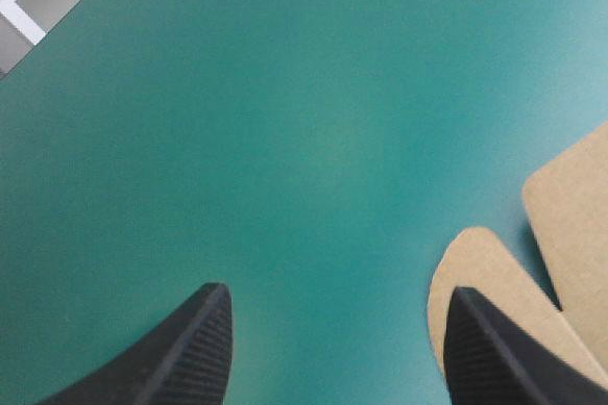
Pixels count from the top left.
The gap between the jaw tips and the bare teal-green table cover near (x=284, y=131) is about 380mm.
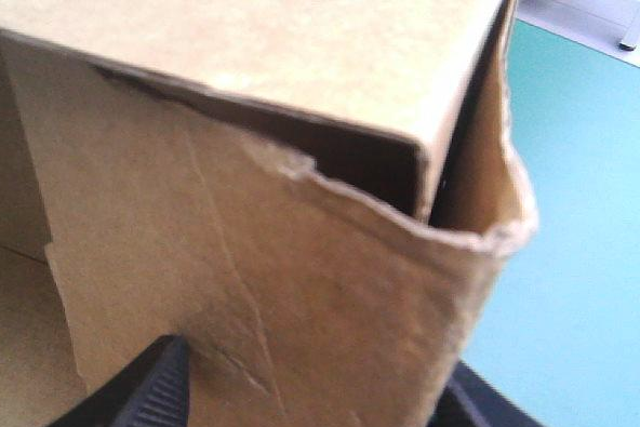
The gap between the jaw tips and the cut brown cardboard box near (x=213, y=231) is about 44mm.
